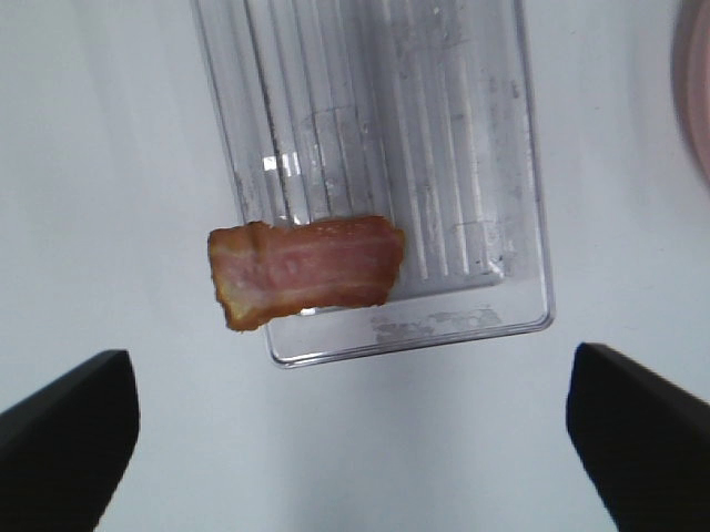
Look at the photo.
**Let me know the depth of point column 708, row 355. I need it in centimetres. No need to be exact.**
31

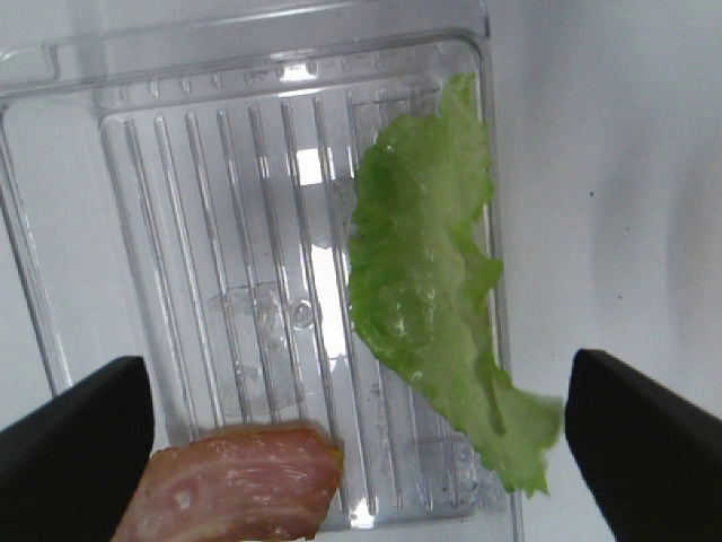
**Let me know the depth of point column 343, row 283. I need it in centimetres. No need to be exact.**
21

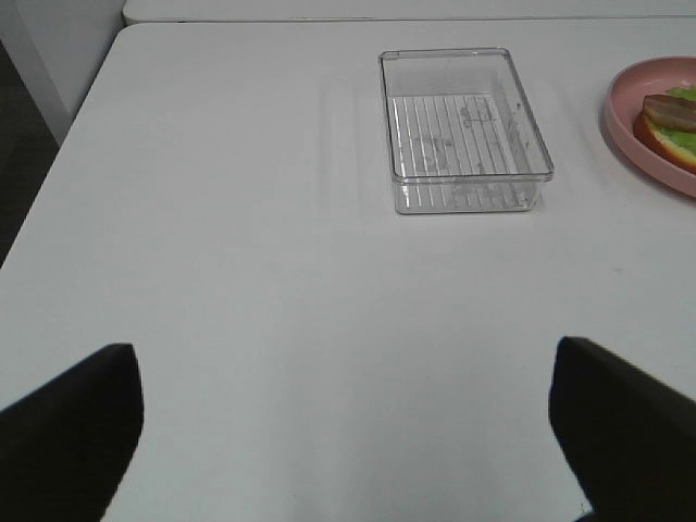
**Let me know the depth of point column 500, row 463. I need it in centimetres. No need to be exact.**
34

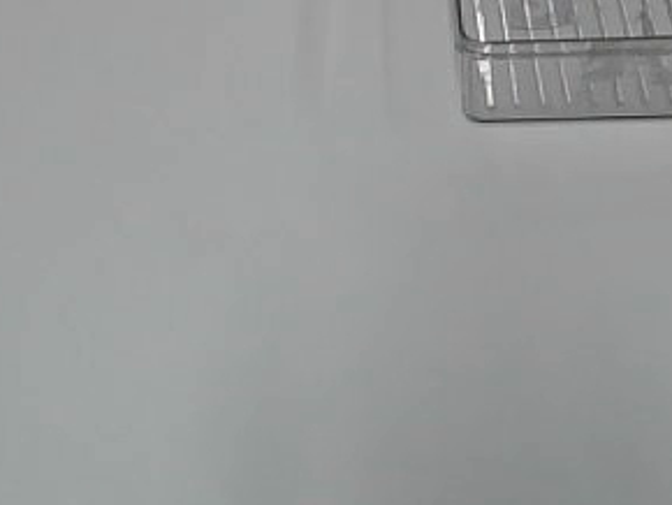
**Let me know the depth of point column 462, row 63. I need it in centimetres. No need to be exact.**
45

